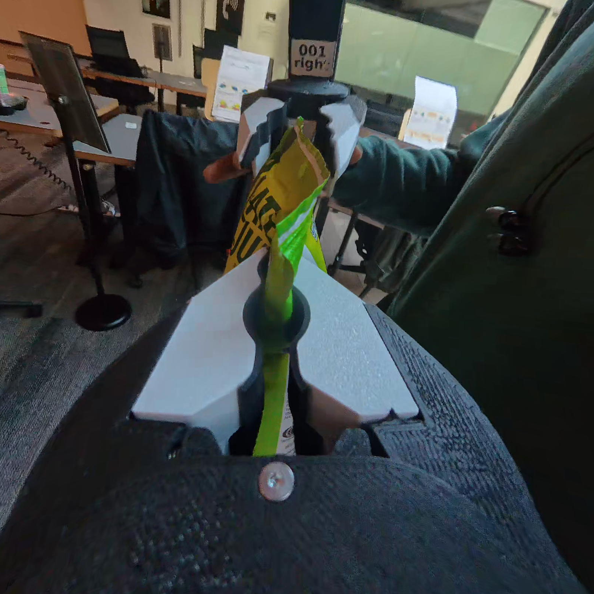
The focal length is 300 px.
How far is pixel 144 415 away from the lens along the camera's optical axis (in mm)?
64

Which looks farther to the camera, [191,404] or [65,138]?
[65,138]

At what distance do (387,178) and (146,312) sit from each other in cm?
157.5

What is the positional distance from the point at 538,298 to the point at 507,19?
6896 mm

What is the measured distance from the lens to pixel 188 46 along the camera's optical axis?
454.0 cm

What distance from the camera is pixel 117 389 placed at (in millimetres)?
68

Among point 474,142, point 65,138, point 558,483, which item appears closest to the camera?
point 558,483

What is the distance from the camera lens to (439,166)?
0.35 meters

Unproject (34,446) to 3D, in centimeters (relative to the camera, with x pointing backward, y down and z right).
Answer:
(-103.8, 52.3, -93.5)

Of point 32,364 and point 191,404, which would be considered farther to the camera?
point 32,364

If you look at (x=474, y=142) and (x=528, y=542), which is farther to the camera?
(x=474, y=142)

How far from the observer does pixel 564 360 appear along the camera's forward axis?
14.7cm

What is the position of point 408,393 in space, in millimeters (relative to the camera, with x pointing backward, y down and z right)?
(-73, 22, 25)

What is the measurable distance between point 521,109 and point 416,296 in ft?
0.53

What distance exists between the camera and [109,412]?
0.209 ft

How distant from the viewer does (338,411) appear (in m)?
0.07

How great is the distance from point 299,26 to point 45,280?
6.386 ft

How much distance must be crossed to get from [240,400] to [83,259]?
7.056 ft

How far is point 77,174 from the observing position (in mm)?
1040

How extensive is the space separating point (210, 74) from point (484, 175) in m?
3.30

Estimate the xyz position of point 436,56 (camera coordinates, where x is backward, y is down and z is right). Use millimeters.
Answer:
(-4737, -3917, 2237)

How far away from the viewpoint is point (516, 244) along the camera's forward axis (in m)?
0.19

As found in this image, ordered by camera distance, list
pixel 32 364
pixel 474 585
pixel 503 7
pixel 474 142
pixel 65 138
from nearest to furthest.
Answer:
pixel 474 585 < pixel 474 142 < pixel 65 138 < pixel 32 364 < pixel 503 7
